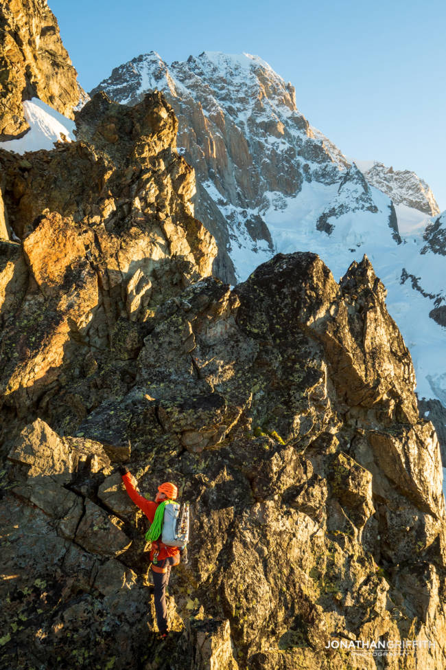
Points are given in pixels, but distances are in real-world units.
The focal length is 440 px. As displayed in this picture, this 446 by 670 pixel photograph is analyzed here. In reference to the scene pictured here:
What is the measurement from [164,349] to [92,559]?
247 inches

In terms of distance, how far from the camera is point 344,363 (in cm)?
1446

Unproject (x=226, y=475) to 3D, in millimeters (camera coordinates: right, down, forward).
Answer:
(96, 3565, 11055)

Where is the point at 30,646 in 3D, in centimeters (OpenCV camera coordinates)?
(-331, 536, 750)

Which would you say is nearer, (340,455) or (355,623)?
(355,623)

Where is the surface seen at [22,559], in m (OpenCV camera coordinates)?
(-3.82, 4.27, 8.30)

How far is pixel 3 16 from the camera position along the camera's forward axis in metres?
23.8

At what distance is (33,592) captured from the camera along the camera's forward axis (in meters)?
8.05

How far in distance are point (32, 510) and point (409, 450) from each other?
11.2 m

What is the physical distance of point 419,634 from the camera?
1155 cm

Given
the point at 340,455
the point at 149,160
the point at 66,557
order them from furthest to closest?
the point at 149,160, the point at 340,455, the point at 66,557

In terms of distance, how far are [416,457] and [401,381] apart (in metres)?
2.85

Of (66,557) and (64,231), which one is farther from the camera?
(64,231)

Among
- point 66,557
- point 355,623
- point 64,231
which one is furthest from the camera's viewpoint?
point 64,231

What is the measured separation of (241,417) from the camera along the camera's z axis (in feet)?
41.0

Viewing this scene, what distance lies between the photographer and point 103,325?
15234 millimetres

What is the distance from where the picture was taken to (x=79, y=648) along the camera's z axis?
778 centimetres

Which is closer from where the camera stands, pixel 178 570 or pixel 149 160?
pixel 178 570

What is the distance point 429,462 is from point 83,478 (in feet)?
36.4

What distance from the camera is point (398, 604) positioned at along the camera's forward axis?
1186 centimetres

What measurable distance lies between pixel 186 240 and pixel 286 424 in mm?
11714

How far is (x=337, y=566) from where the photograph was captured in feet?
36.9

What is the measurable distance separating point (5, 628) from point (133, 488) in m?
3.09
